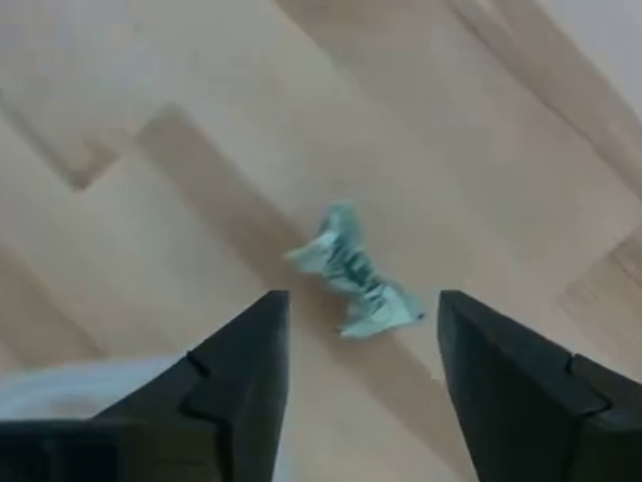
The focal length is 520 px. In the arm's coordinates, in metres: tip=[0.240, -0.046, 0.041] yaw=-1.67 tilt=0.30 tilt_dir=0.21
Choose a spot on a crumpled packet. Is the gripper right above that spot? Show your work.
Crumpled packet: pixel (354, 278)
Spot straight below the gripper: (376, 282)
Offset right in the image ≈ -0.006 m
Offset up in the image ≈ 0.000 m
Image right, in the arm's axes = (cos(yaw), sin(yaw)) = (cos(-1.67), sin(-1.67)) = (-0.099, -0.995)
Image up, in the arm's axes = (-sin(yaw), cos(yaw)) = (0.995, -0.099)
Move = offset right × image right + offset up × image up = -0.006 × (-0.099, -0.995) + 0.000 × (0.995, -0.099) = (0.001, 0.006) m
New position = tip + move = (0.240, -0.046) + (0.001, 0.006) = (0.241, -0.040) m
Distance to move = √(0.001² + 0.006²) = 0.006 m
Lined up (within 0.02 m)? 0.006 < 0.02, so yes
